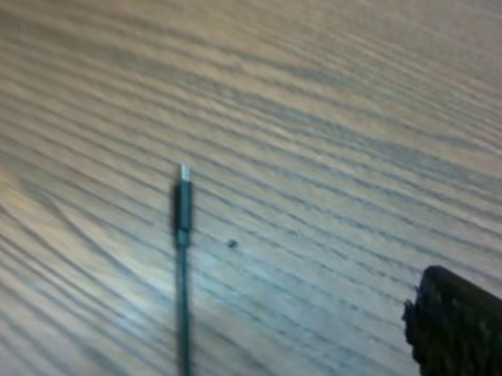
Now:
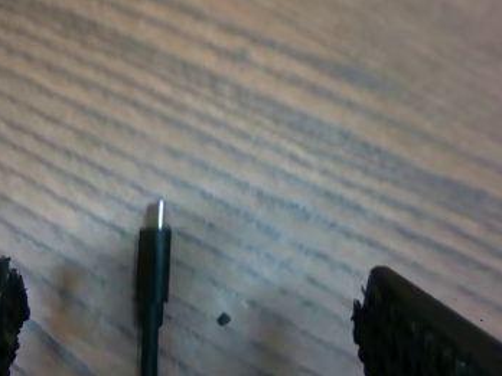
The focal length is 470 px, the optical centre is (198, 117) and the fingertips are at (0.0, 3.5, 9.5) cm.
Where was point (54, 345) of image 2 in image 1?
[116, 263]
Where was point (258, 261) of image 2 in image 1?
[254, 205]
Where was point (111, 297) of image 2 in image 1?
[154, 232]
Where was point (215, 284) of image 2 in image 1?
[225, 221]
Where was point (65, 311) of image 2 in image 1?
[123, 242]
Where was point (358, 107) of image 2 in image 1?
[322, 98]
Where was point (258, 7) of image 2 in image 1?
[247, 34]
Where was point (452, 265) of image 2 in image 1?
[397, 203]
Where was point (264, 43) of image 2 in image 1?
[252, 59]
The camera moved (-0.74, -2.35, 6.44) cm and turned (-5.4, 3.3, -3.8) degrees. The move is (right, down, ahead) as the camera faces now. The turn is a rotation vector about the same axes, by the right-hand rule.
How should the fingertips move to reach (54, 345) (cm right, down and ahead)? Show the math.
In image 1: (116, 263)
Lens distortion: small
Corrected for the turn = (116, 263) rotated by (5.4, -3.3, 3.8) degrees = (82, 211)
Shift in y = 211 − 345 = -134 px
Pixels from centre = 211 − 117 = 94 px
Depth = (focal length × move down − pixels from centre × move ahead) / shift = (470 × (-2.35) − 94 × 6.44) / (-134) = (-1104.5 − 605.36) / (-134) = -1709.86 / (-134) = 12.8 cm
Right of the camera = (x − centre x) × depth / focal length = (54 − 198) × 12.8 / 470 = -3.9 cm
Down from the camera = (y − centre y) × depth / focal length = (345 − 117) × 12.8 / 470 = 6.2 cm
From the fingertips = (right, down, depth) − fingertips = (-3.9, 6.2, 12.8) − (0.0, 3.5, 9.5) = (-3.9, 2.7, 3.3) cm
Would closing now pinch that exact spot? no
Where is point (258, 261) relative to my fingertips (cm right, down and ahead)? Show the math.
In image 1: (254, 205)
Lens distortion: small
Corrected for the turn = (254, 205) rotated by (5.4, -3.3, 3.8) degrees = (222, 162)
Shift in y = 162 − 261 = -99 px
Pixels from centre = 162 − 117 = 45 px
Depth = (focal length × move down − pixels from centre × move ahead) / shift = (470 × (-2.35) − 45 × 6.44) / (-99) = (-1104.5 − 289.8) / (-99) = -1394.3 / (-99) = 14.1 cm
Right of the camera = (x − centre x) × depth / focal length = (258 − 198) × 14.1 / 470 = 1.8 cm
Down from the camera = (y − centre y) × depth / focal length = (261 − 117) × 14.1 / 470 = 4.3 cm
From the fingertips = (right, down, depth) − fingertips = (1.8, 4.3, 14.1) − (0.0, 3.5, 9.5) = (1.8, 0.8, 4.6) cm
Would closing now pinch that exact spot? no
